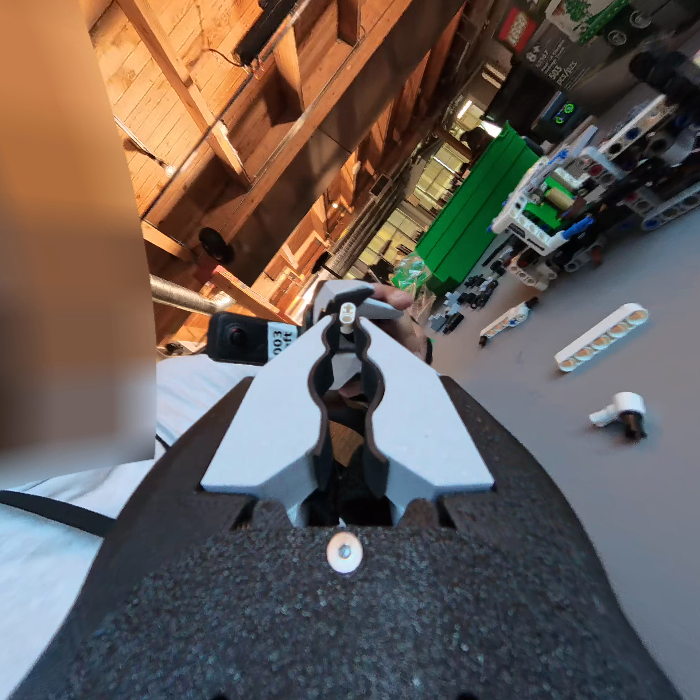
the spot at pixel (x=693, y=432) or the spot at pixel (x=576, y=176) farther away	the spot at pixel (x=576, y=176)
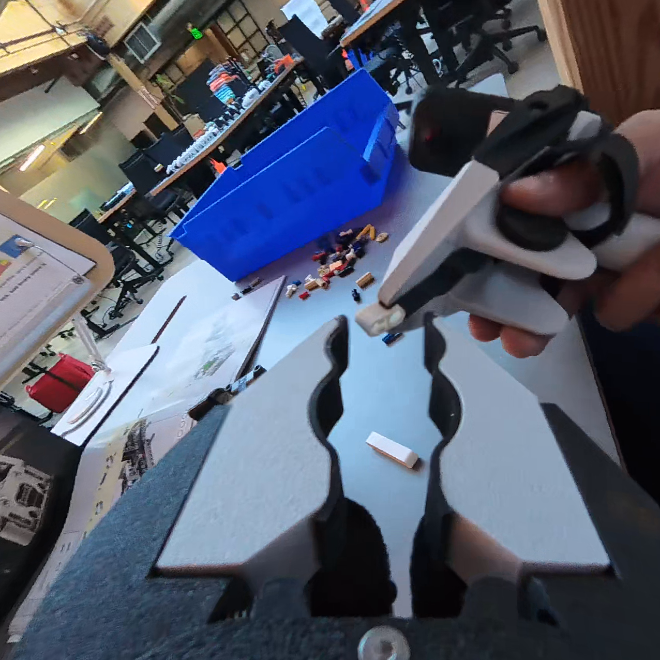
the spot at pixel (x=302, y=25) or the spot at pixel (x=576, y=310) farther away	the spot at pixel (x=302, y=25)
